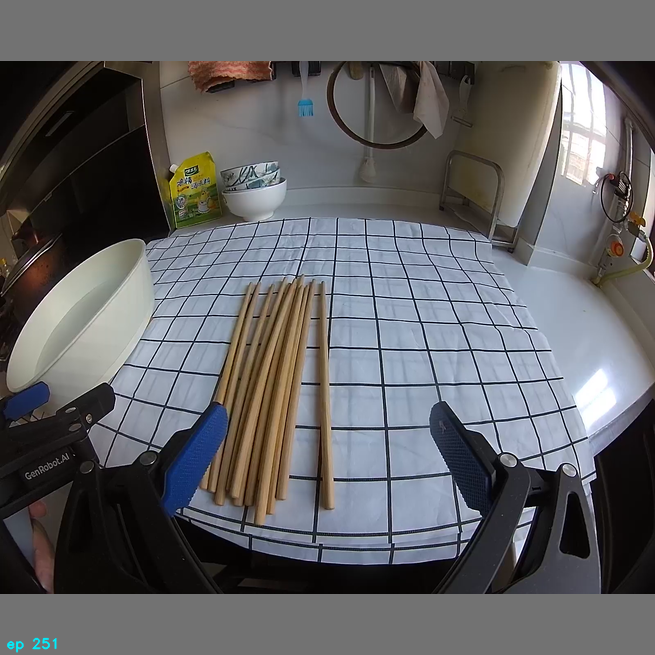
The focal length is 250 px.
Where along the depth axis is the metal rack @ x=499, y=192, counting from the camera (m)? Depth: 0.298 m.
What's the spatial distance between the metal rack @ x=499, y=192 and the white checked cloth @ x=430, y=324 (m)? Estimated: 0.303 m.
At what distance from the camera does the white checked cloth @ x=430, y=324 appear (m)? Roughly 0.245 m from the viewpoint.
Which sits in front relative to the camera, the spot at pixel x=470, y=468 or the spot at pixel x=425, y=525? Going with the spot at pixel x=470, y=468.
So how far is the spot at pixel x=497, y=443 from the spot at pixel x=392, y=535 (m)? Best guess: 0.108 m.
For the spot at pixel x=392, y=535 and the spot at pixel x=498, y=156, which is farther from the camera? The spot at pixel x=498, y=156.
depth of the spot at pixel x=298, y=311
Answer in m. About 0.250 m from the camera.
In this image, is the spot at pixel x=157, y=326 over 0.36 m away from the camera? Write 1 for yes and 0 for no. 0
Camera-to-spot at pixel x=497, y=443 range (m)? Looks like 0.153 m.
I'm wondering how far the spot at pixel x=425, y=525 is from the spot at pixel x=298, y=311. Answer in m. Around 0.217 m.
